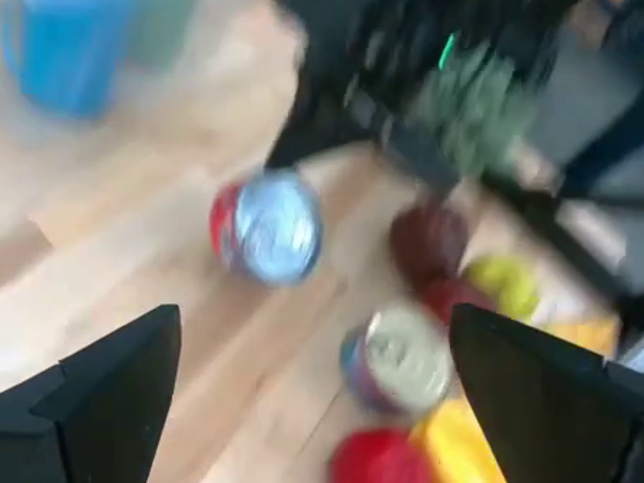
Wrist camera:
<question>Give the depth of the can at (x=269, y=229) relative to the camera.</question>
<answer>33.4 cm</answer>
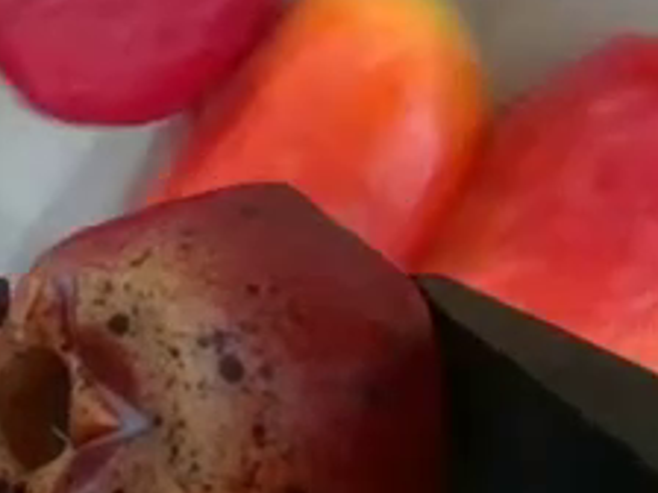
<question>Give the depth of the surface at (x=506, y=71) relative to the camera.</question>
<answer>22.7 cm</answer>
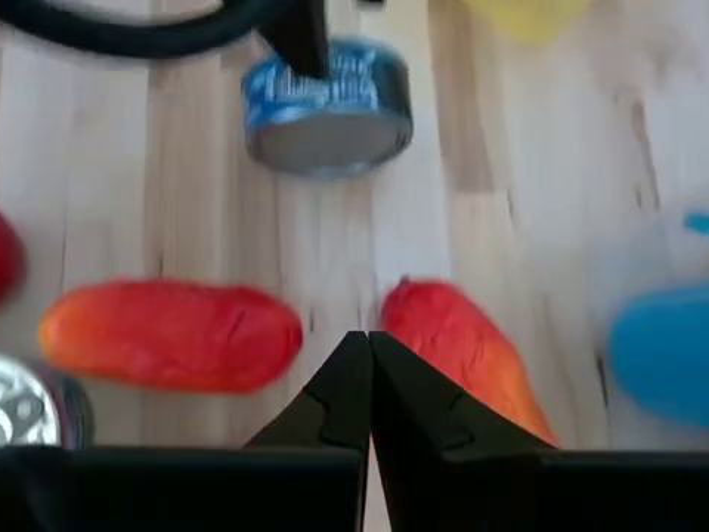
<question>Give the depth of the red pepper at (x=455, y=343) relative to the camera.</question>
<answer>22.1 cm</answer>
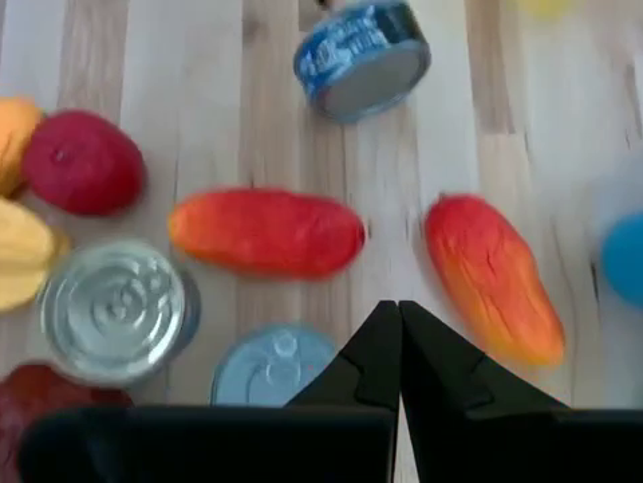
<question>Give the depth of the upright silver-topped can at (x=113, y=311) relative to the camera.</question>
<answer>26.9 cm</answer>
